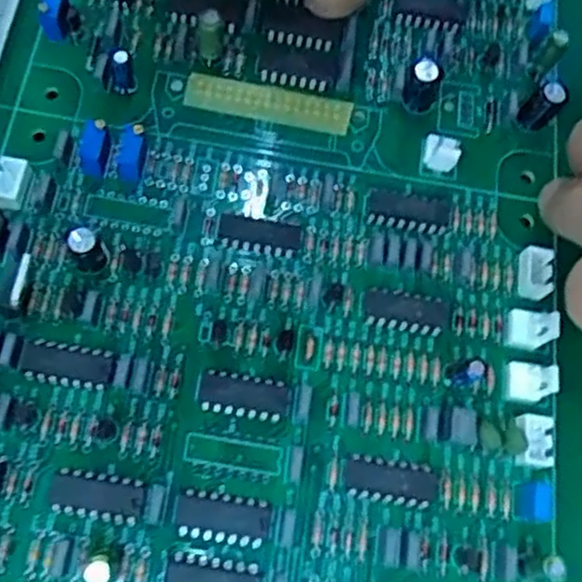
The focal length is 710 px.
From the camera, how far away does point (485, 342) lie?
0.165 meters

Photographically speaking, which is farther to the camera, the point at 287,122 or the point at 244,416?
the point at 287,122

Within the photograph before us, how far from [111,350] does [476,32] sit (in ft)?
0.420

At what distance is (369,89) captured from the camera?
18.3 centimetres

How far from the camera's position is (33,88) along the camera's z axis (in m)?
0.172

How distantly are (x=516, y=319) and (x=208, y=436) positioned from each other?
2.93 inches

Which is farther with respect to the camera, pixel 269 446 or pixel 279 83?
pixel 279 83

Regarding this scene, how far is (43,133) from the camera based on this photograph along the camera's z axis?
6.66 inches

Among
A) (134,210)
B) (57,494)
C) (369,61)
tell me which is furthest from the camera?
(369,61)

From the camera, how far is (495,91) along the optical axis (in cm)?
18.8

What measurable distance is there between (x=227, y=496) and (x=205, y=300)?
4.3cm

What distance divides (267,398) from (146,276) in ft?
0.128

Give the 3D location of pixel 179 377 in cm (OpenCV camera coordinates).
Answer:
(-2.4, 1.9, 15.4)

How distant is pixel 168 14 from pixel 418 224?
0.084 m

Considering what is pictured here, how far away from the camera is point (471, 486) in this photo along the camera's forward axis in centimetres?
15.5

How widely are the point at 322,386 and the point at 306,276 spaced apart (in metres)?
0.026

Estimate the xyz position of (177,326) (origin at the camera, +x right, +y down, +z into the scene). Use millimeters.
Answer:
(-25, 8, 158)

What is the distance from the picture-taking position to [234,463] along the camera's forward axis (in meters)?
0.151

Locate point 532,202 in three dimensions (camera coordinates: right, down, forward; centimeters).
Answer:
(5.9, -2.2, 17.9)

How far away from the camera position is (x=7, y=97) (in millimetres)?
169

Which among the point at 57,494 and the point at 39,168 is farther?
the point at 39,168

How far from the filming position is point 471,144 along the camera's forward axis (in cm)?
18.3

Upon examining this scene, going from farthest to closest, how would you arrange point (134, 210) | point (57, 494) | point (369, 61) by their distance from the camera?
point (369, 61) > point (134, 210) > point (57, 494)
